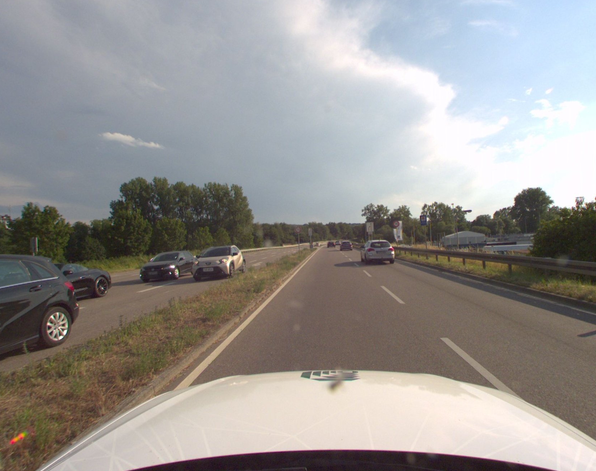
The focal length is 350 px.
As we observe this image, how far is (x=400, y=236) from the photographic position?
71759 mm

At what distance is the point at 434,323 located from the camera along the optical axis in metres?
6.01

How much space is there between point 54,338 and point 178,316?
6.06 feet

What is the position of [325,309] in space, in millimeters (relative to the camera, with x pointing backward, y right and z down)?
(-7696, 623, 1629)

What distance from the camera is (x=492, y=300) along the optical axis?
796 cm

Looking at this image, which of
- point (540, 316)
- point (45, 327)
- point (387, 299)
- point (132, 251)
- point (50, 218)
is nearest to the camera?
point (45, 327)

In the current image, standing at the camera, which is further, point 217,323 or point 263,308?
point 263,308

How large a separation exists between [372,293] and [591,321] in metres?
5.11

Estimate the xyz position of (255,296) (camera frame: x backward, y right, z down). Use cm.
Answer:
(-907, -106, 156)

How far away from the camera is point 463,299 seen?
27.0ft

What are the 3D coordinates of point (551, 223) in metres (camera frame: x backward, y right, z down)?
(-12.97, 9.99, -0.45)

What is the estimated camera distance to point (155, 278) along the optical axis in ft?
56.0

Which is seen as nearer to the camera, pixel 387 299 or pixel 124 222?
pixel 387 299

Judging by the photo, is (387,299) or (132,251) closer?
(387,299)

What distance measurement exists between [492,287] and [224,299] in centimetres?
764

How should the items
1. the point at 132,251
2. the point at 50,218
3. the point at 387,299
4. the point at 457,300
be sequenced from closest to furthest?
the point at 457,300, the point at 387,299, the point at 50,218, the point at 132,251

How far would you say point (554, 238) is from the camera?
1205 centimetres

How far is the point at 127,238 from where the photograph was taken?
6098cm

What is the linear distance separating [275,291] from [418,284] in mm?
4696

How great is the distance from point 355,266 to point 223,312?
13831mm

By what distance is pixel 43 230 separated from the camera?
41.8 metres

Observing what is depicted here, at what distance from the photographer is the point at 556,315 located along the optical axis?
20.3 feet

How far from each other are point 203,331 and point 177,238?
230 ft
